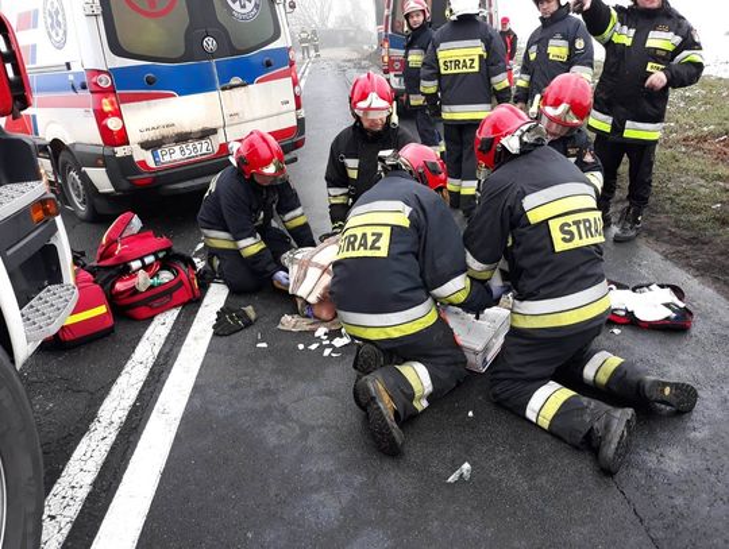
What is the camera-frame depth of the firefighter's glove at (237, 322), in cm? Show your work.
Opposite edges: (214, 320), (255, 320)
True span parallel to the image plane ≈ 28.5 cm
Span in pixels = 255 − 214 = 41 px
Focal length ≈ 570 px
Depth = focal length × true span ÷ span in pixels = 570 × 28.5 ÷ 41 = 396.2 cm
